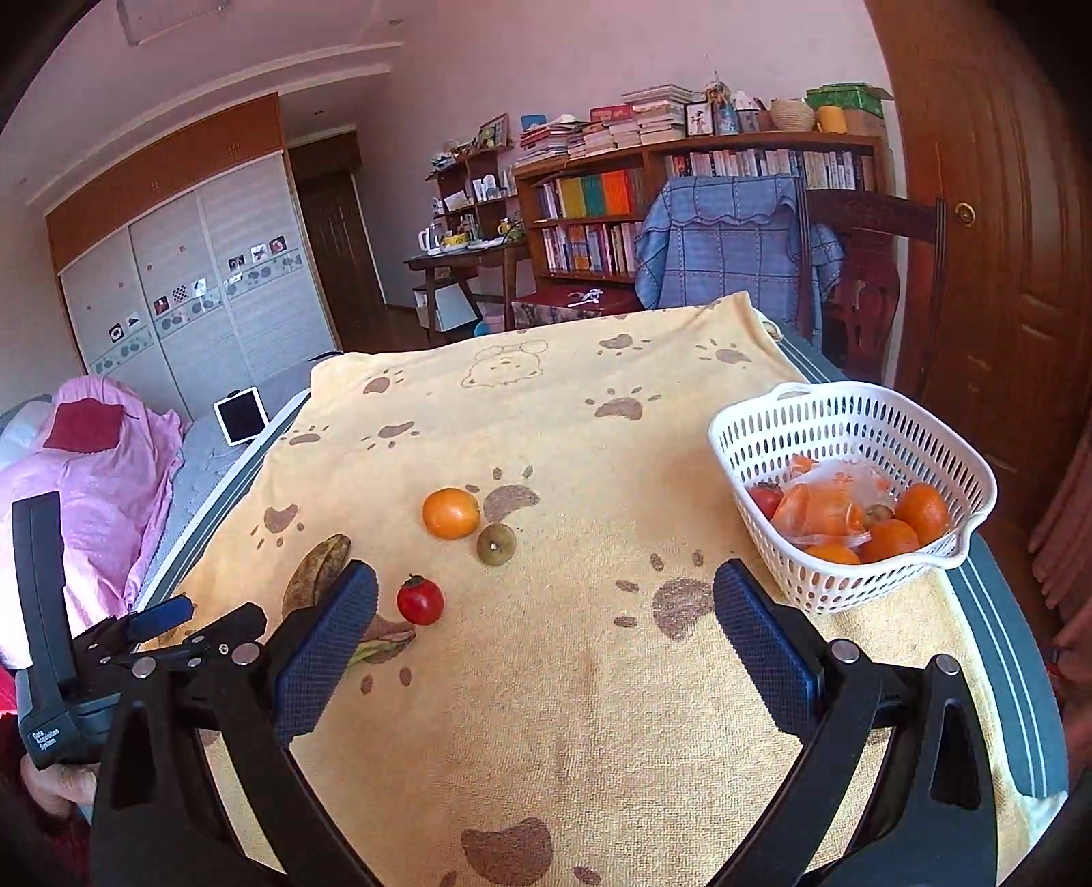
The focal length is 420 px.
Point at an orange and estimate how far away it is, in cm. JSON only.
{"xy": [893, 537], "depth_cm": 16.8}
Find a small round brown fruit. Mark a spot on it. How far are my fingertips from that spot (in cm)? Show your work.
Where the fingertips would meet: at (544, 563), depth ≈ 12.9 cm
Small round brown fruit: at (495, 540), depth ≈ 26.9 cm
Forward = object depth - fingertip depth = 26.9 - 12.9 = 14.0 cm
Right of the fingertips ≈ -3.1 cm
Down from the fingertips ≈ 2.4 cm
Straight-line distance = √(forward² + right² + down²) = √(14.0² + (-3.1)² + 2.4²) = 14.5 cm
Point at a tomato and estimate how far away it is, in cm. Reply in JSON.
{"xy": [418, 598], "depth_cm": 23.6}
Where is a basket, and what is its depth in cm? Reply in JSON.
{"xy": [862, 420], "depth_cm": 24.8}
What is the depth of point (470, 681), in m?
0.21
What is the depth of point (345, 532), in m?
0.33
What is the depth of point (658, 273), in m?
1.20
